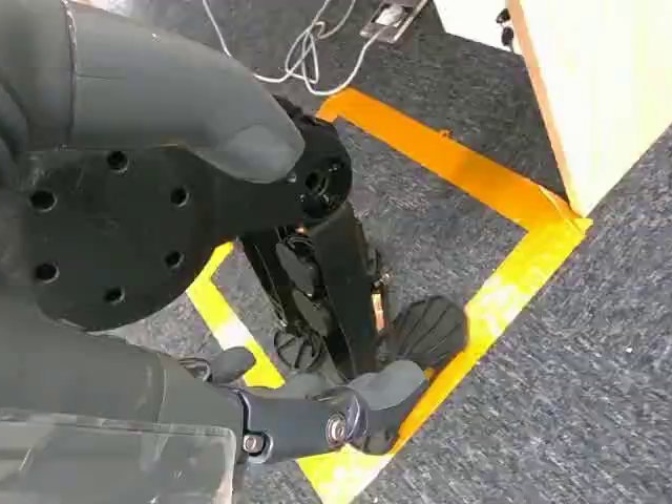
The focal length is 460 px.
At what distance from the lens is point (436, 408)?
1.569ft

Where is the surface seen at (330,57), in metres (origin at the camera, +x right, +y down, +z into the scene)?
(-0.011, -0.343, 0.802)

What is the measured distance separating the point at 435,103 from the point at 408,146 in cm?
7.5

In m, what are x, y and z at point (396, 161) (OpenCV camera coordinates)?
(0.083, -0.126, 0.641)

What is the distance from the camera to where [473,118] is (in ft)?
1.99

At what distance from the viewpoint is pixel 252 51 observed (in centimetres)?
92.5

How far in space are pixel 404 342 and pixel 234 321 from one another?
27.4 centimetres

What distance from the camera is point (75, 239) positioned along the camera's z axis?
171mm

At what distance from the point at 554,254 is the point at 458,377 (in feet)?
0.53

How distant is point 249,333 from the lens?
64.3 centimetres

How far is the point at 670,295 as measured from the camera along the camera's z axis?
1.382 ft

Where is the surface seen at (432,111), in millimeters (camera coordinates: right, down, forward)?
(133, -196, 646)

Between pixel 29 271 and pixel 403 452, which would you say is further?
pixel 403 452

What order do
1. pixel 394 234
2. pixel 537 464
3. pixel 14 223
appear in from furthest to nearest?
pixel 394 234, pixel 537 464, pixel 14 223

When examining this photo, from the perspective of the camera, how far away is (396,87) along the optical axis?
2.298 feet

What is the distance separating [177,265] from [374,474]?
377mm

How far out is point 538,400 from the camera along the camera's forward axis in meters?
0.44

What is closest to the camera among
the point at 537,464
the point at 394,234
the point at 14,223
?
the point at 14,223

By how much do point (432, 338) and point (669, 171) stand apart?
0.28 meters

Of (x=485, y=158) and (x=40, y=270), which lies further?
(x=485, y=158)

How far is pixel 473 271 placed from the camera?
519 mm

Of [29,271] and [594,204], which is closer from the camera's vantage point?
[29,271]

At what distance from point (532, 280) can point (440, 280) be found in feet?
0.32
